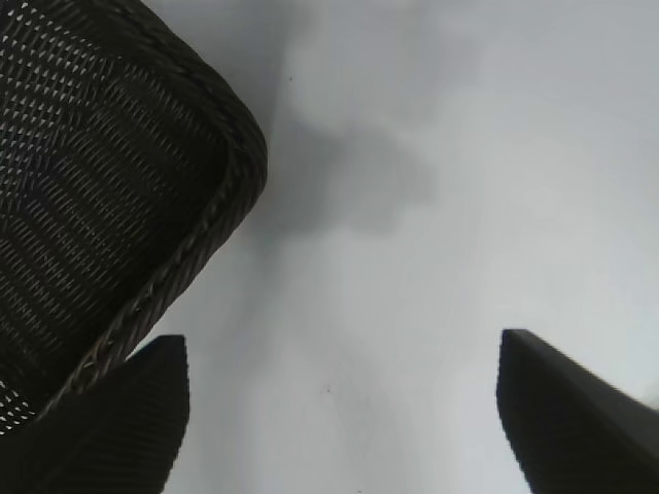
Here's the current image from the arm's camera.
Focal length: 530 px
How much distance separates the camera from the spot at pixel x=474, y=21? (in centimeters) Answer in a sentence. The spot at pixel x=474, y=21 is at a depth of 32.7 centimeters.
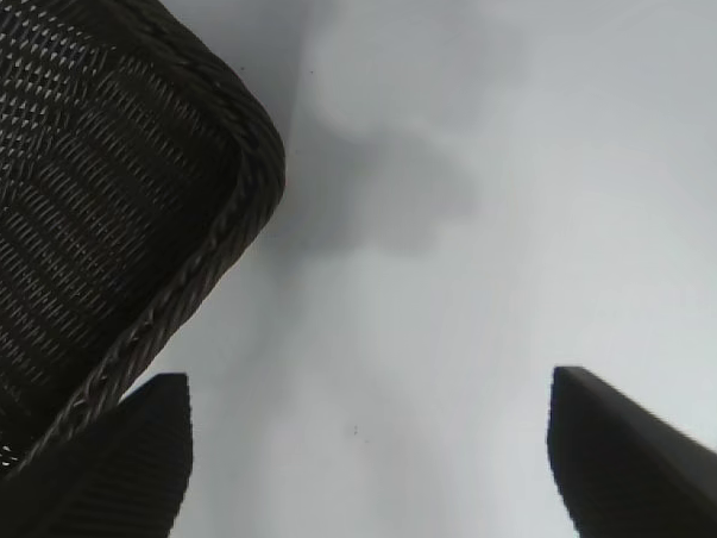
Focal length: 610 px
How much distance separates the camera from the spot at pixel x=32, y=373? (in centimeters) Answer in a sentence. The spot at pixel x=32, y=373 is at a depth of 34.8 centimeters.
